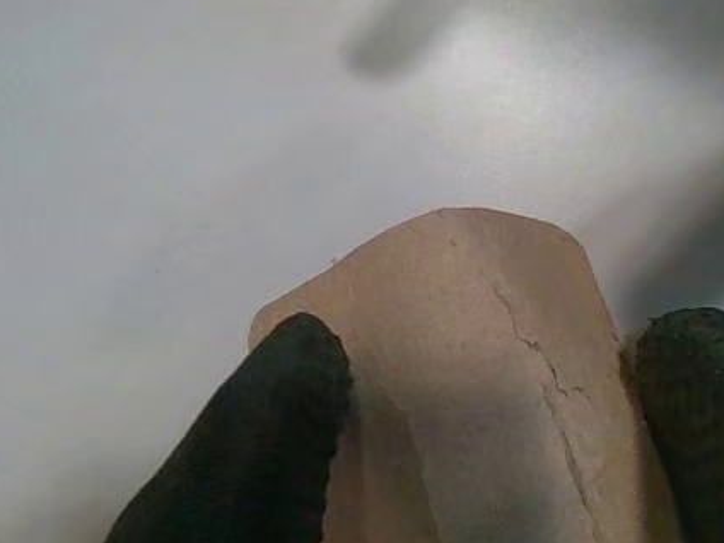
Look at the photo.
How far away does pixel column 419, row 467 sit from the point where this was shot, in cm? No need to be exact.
9
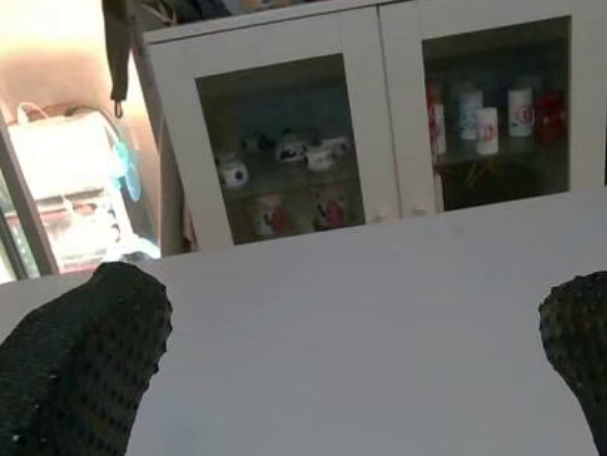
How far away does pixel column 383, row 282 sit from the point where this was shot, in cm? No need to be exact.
42
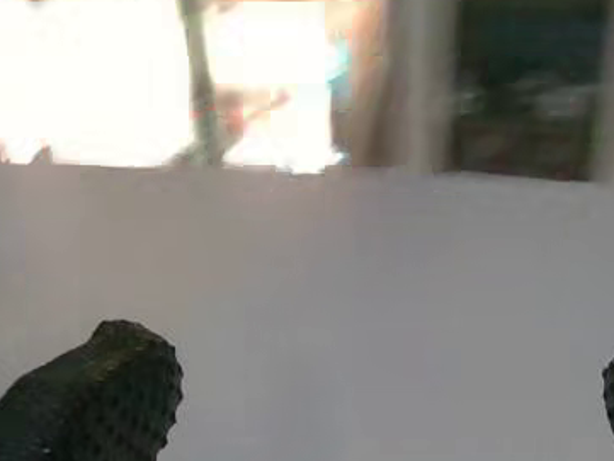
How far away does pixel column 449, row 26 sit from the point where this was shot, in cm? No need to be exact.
90
